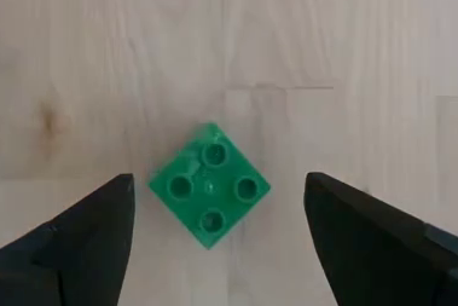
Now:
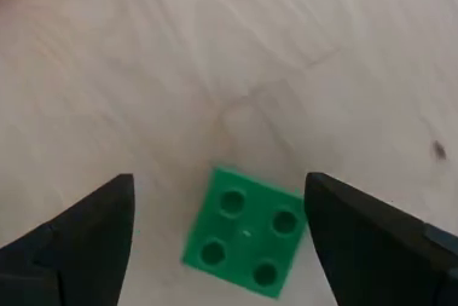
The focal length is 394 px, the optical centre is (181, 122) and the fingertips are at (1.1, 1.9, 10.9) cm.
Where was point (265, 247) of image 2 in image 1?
[223, 202]
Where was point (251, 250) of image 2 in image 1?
[211, 200]
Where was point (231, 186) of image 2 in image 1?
[220, 142]
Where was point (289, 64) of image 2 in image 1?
[294, 79]
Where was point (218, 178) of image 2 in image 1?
[210, 132]
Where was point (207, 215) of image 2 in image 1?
[187, 155]
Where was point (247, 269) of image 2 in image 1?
[200, 212]
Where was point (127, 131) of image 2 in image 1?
[144, 60]
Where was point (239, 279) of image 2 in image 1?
[187, 218]
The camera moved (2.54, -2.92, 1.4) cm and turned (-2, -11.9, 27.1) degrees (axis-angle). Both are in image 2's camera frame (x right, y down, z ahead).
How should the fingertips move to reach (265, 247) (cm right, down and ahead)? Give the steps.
Same point in image 1: (223, 202)
Lens distortion: small
Corrected for the turn = (223, 202) rotated by (2, 11.9, -27.1) degrees = (336, 143)
Disparity in y = 143 - 247 = -104 px
Pixels from centre = 143 - 122 = 21 px
Depth = (focal length × move down - pixels from centre × move ahead) / disparity = (394 × (-2.92) - 21 × 1.4) / (-104) = (-1150.48 - 29.4) / (-104) = -1179.88 / (-104) = 11.3 cm
Right of the camera = (x - centre x) × depth / focal length = (265 - 181) × 11.3 / 394 = 2.4 cm
Down from the camera = (y - centre y) × depth / focal length = (247 - 122) × 11.3 / 394 = 3.6 cm
Offset = (right, down, depth) - fingertips = (2.4, 3.6, 11.3) - (1.1, 1.9, 10.9) = (1.3, 1.7, 0.4) cm
Is that point where the fingertips would close? maybe
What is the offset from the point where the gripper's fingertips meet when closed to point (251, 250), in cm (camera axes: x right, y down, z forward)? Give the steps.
Same point in image 1: (211, 200)
Lens distortion: small
Corrected for the turn = (211, 200) rotated by (2, 11.9, -27.1) degrees = (323, 147)
Disparity in y = 147 - 250 = -103 px
Pixels from centre = 147 - 122 = 25 px
Depth = (focal length × move down - pixels from centre × move ahead) / disparity = (394 × (-2.92) - 25 × 1.4) / (-103) = (-1150.48 - 35) / (-103) = -1185.48 / (-103) = 11.5 cm
Right of the camera = (x - centre x) × depth / focal length = (251 - 181) × 11.5 / 394 = 2.0 cm
Down from the camera = (y - centre y) × depth / focal length = (250 - 122) × 11.5 / 394 = 3.7 cm
Offset = (right, down, depth) - fingertips = (2.0, 3.7, 11.5) - (1.1, 1.9, 10.9) = (0.9, 1.8, 0.6) cm
Is that point where the fingertips would close? no
